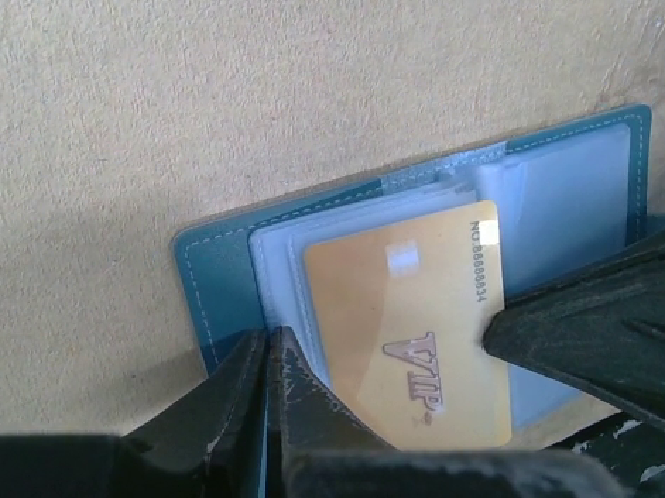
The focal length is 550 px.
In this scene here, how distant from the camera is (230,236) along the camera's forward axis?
5.36 inches

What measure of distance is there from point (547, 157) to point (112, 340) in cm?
13.6

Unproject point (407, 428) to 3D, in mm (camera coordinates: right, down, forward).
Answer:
(23, 55, 171)

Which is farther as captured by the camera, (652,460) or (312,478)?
(652,460)

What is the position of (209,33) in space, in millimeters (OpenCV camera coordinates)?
(-28, -49, 122)

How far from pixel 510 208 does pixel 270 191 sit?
0.249 ft

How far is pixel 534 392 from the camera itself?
0.211 m

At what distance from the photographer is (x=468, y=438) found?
0.178 meters

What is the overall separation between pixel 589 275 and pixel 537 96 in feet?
0.182

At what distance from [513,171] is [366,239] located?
0.175 ft

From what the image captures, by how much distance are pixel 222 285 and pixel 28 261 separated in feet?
0.149

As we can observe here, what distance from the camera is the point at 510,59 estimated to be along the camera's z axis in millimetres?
160

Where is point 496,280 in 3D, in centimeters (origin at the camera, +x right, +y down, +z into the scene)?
(4.7, 0.9, 16.2)

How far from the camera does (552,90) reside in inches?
6.70

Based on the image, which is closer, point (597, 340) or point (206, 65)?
point (206, 65)

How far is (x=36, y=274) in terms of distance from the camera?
12.2 cm

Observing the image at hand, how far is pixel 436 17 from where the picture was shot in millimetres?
146

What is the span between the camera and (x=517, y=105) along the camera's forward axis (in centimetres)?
16.6

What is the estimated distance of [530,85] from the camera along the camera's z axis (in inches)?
6.53

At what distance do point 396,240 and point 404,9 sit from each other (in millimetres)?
60

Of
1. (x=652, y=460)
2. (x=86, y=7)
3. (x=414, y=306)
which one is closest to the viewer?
(x=86, y=7)

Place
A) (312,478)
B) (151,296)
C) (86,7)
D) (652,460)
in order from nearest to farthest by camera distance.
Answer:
(312,478), (86,7), (151,296), (652,460)

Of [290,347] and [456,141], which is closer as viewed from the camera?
[290,347]
